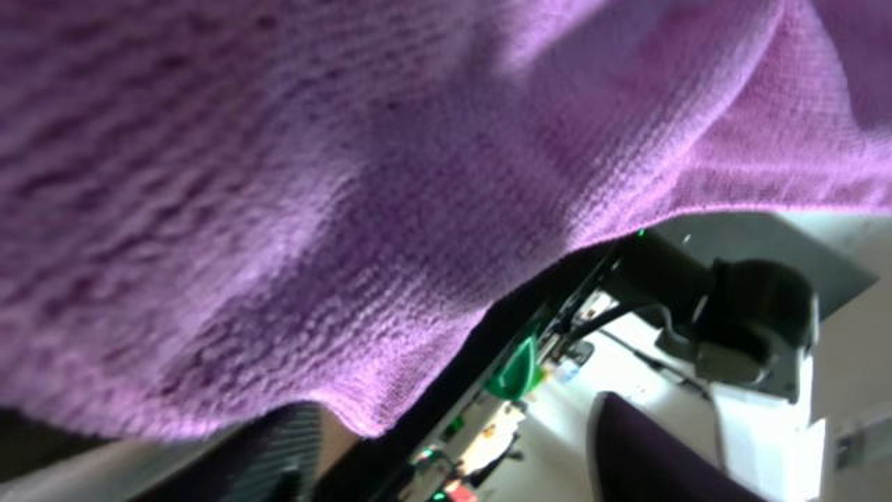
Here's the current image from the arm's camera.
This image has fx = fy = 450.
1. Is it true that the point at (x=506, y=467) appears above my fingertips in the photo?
No.
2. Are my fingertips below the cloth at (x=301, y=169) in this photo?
Yes.
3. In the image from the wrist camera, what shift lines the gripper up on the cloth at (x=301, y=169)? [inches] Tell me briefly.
0.7 inches to the left and 2.2 inches up should do it.
